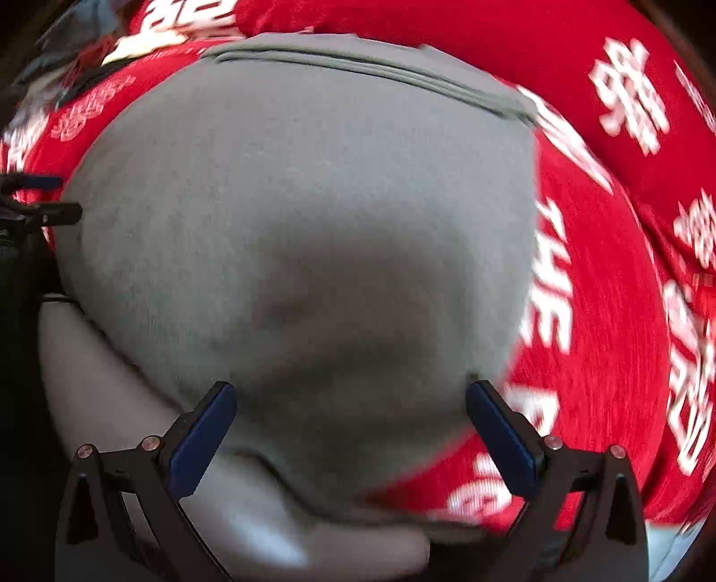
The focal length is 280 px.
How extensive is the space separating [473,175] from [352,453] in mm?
172

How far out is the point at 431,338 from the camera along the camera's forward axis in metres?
0.119

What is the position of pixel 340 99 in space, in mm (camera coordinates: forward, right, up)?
(172, -10, 161)

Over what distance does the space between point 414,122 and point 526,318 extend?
0.153m

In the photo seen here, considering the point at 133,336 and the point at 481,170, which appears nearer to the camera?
the point at 133,336

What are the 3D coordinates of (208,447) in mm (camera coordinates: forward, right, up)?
(82, -53, -51)

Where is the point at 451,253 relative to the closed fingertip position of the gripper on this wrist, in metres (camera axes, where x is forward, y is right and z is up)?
(0.003, 0.048, 0.063)

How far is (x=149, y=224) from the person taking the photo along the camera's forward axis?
0.128 metres

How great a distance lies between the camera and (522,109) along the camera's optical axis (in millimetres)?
177

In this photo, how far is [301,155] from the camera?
0.478 ft

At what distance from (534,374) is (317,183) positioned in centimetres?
15.7

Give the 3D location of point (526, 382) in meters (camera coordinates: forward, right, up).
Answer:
(0.122, 0.092, -0.040)

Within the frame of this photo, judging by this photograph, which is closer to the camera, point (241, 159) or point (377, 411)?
point (377, 411)

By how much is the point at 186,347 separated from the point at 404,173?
15.1 cm

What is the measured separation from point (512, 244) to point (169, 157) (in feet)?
0.760

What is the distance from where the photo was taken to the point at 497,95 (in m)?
0.183

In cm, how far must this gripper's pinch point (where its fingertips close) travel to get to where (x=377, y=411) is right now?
2.0

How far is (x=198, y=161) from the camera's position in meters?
0.142

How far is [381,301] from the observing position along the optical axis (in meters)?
0.122

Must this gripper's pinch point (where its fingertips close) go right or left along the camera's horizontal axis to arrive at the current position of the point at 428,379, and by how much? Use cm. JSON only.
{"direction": "right", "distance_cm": 3.2}

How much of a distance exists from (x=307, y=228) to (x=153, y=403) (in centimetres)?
12.1

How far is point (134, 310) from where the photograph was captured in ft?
0.381

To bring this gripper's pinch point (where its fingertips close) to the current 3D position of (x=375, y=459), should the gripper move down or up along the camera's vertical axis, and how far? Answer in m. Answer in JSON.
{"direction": "down", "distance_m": 0.033}

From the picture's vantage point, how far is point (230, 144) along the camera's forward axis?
0.485ft

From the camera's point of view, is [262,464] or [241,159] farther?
[241,159]
